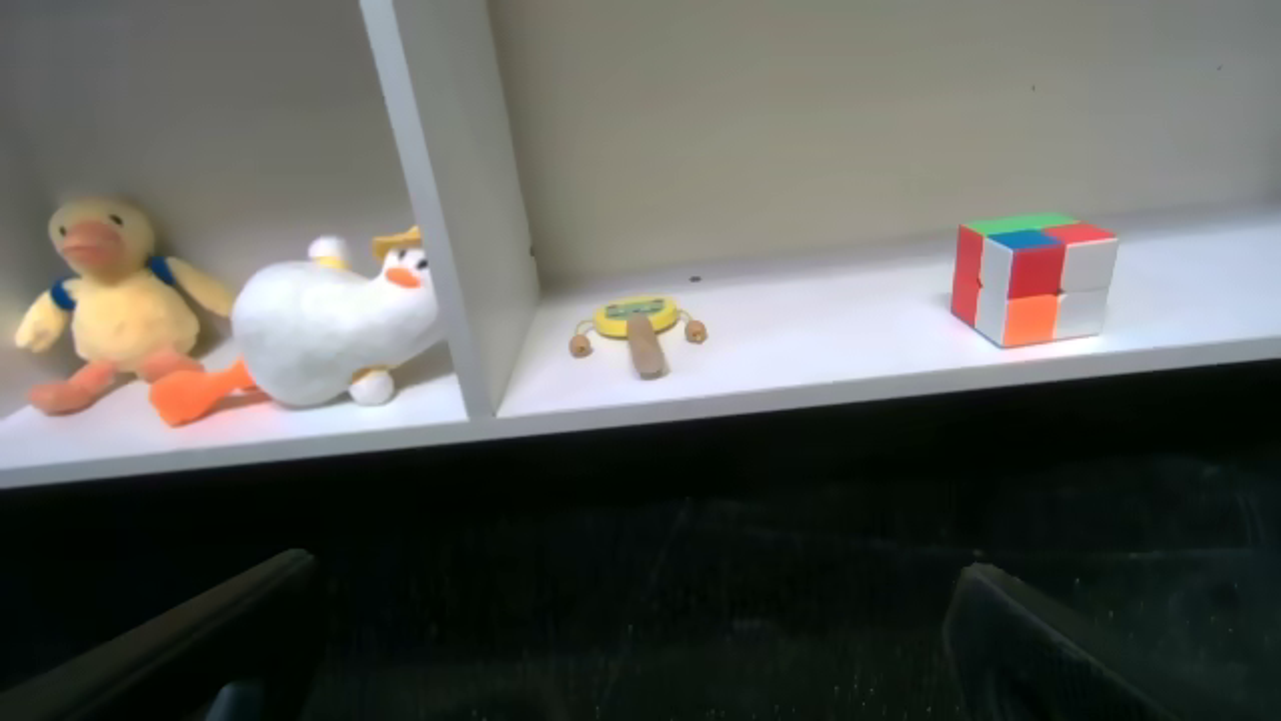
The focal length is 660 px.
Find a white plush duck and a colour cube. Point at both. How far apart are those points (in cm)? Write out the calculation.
White plush duck: pixel (319, 329), depth ≈ 32.3 cm
Colour cube: pixel (1035, 279), depth ≈ 32.4 cm
Gap in the image plane ≈ 35.6 cm
Depth gap = 32.4 - 32.3 = 0.1 cm
Total distance = √(gap in the image plane² + depth gap²) = √(35.6² + 0.1²) = 35.6 cm
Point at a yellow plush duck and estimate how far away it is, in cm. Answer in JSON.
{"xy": [97, 297], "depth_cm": 38.7}
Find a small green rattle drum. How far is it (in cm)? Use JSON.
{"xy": [639, 329], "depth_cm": 38.1}
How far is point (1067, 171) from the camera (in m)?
0.466
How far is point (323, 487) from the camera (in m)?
0.451
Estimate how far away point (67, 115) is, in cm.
41.0
